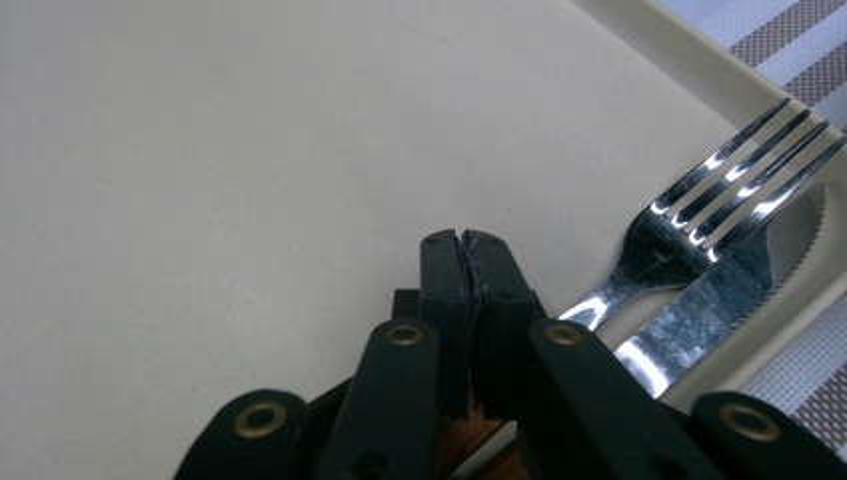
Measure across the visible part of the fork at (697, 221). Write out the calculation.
Physical size ≈ 2.4 cm
Edges: (670, 189), (725, 255)
Size in pixels = √((725 - 670)² + (255 - 189)²) = 86 px
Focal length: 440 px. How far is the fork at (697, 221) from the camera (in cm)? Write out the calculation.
Depth = focal length × physical size / size in pixels = 440 × 2.4 / 86 = 12.3 cm
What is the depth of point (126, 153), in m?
0.15
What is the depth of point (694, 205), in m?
0.13
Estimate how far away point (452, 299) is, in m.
0.07
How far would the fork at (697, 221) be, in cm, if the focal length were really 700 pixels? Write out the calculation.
Depth = focal length × physical size / size in pixels = 700 × 2.4 / 86 = 19.5 cm
